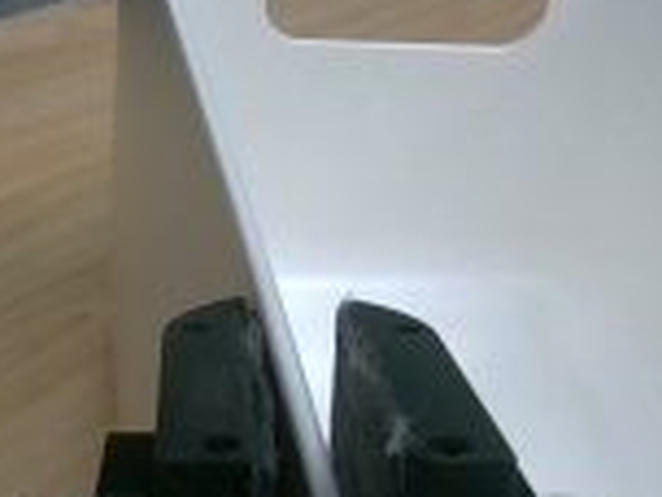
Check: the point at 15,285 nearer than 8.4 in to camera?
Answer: No
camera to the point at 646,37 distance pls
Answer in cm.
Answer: ~30.7 cm
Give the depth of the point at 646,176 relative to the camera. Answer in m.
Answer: ~0.316 m
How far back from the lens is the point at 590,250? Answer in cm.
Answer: ~32.9 cm
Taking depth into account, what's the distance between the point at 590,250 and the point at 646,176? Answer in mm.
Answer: ~30 mm
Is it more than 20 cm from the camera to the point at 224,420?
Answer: No
